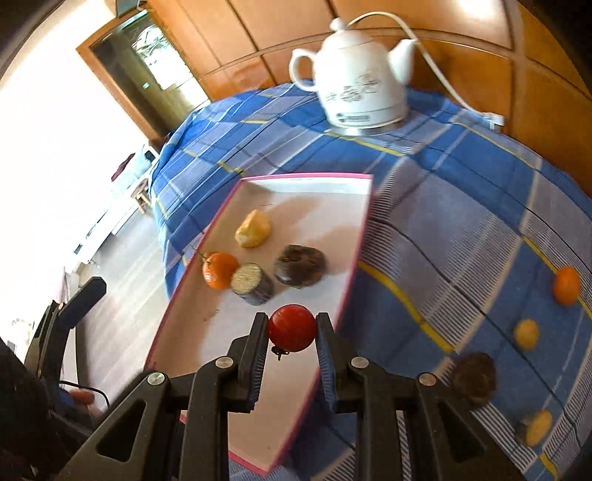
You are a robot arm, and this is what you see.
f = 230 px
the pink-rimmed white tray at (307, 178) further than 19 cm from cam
yes
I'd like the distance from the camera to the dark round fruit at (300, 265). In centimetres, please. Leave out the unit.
19.4
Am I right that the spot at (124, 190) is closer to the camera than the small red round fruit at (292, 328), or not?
no
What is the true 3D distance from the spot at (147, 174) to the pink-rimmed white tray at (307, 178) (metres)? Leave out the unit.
2.020
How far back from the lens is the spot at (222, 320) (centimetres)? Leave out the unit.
23.3
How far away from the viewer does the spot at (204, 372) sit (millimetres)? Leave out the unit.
70
